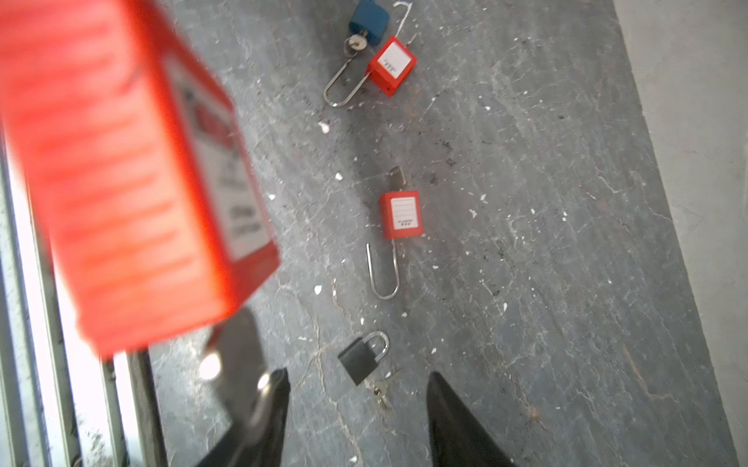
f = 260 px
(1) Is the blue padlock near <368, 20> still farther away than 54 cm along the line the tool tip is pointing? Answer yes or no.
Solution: no
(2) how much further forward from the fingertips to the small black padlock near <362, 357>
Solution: 11.8 cm or so.
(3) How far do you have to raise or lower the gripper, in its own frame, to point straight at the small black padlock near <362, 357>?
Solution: It's 13.1 cm down in the gripper's frame.
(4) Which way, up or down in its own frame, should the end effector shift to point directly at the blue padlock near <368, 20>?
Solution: Go up.
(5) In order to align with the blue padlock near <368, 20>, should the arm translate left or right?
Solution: Right for the blue padlock near <368, 20>.
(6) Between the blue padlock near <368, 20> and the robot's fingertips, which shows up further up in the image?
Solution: In the image, the blue padlock near <368, 20> appears further up.
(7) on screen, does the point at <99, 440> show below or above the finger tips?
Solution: In the camera image, the point at <99, 440> is below the finger tips.
